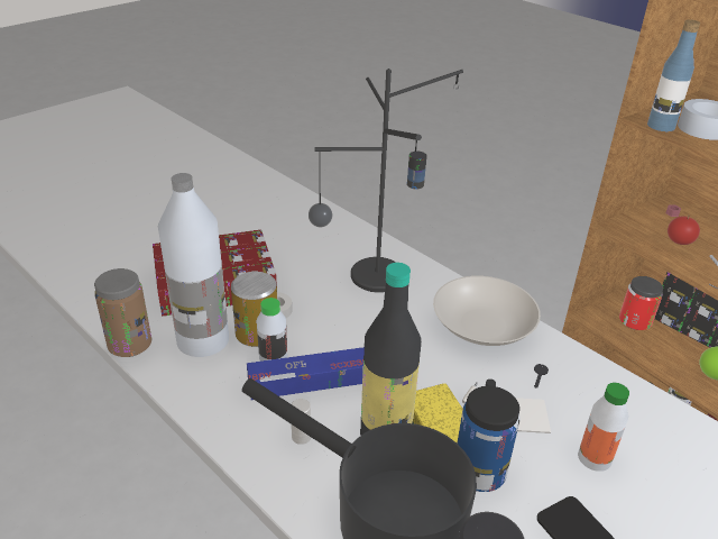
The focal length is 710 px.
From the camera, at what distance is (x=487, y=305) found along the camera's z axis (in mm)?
1300

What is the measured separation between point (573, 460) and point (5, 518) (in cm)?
142.2

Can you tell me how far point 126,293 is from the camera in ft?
3.60

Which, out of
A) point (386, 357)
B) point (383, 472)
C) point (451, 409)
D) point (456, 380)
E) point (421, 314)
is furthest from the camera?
point (421, 314)

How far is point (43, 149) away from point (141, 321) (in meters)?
0.84

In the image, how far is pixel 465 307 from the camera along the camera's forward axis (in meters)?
1.29

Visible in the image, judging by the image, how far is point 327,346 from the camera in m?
1.21

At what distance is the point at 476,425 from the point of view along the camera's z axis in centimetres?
91.2

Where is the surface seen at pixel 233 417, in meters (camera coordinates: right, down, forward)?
(-0.189, 0.223, 1.072)

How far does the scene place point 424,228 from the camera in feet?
9.42

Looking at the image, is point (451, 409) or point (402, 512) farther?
point (451, 409)

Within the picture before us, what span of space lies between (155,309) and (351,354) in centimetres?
38.3

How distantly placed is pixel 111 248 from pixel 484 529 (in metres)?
0.95

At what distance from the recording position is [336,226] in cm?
151.2

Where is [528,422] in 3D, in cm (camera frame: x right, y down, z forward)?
(25.8, 23.2, 107.7)

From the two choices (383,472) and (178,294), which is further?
(178,294)

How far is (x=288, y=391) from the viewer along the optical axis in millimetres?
1107

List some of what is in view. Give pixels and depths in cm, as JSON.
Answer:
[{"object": "jar", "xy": [122, 312], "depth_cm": 111.0}, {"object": "bottle", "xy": [390, 357], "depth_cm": 91.5}, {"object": "box", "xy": [309, 372], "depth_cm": 110.1}]
